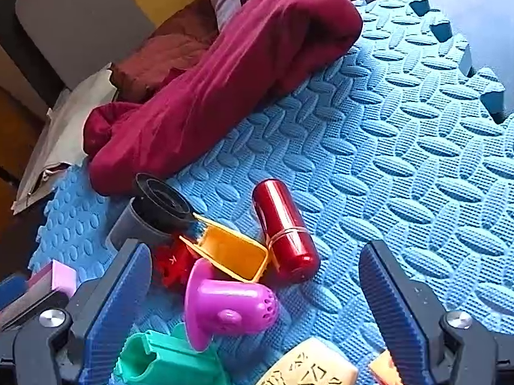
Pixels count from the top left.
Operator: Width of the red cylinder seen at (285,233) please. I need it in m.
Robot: About 0.026 m.
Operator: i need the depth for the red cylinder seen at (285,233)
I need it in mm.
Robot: I'd estimate 208 mm.
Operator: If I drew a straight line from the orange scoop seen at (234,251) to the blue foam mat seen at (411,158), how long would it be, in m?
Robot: About 0.128 m, straight-line.
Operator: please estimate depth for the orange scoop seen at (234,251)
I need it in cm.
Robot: 23.0 cm or so.
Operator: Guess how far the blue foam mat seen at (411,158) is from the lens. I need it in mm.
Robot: It's 219 mm away.
